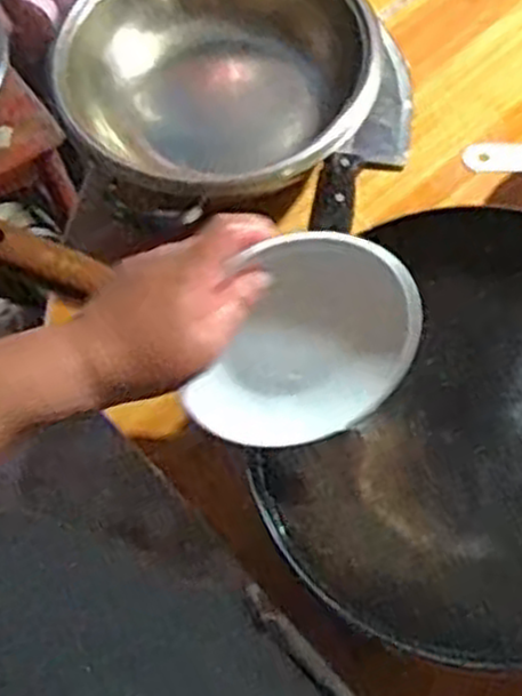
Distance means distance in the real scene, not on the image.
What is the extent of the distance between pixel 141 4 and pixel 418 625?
1.935 feet

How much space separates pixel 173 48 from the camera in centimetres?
87.6

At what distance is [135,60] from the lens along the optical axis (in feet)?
2.691

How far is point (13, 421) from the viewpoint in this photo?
480 millimetres

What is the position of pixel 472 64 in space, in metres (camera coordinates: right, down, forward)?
(0.206, -0.274, 0.866)

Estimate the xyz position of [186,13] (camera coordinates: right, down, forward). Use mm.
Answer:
(-67, -306, 838)

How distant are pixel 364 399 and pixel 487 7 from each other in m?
0.515

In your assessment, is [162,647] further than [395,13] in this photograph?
No

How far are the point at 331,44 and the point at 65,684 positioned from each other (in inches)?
23.28

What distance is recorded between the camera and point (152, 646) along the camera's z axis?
60.5cm

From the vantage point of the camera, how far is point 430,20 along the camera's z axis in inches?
35.08

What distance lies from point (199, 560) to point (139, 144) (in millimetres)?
394

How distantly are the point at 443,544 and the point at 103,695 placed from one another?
10.32 inches

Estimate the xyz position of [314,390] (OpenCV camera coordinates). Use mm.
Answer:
(35, 27, 569)

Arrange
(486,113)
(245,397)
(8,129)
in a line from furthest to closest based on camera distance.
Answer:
(8,129), (486,113), (245,397)

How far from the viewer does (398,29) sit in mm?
883

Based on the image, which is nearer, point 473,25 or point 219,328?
point 219,328

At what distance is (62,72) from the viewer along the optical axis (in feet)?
2.645

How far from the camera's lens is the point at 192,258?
1.611 ft

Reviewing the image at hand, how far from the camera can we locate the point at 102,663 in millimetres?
603

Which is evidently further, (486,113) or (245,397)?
(486,113)

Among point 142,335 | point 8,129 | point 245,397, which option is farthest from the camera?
point 8,129

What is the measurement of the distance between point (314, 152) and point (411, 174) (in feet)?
0.427
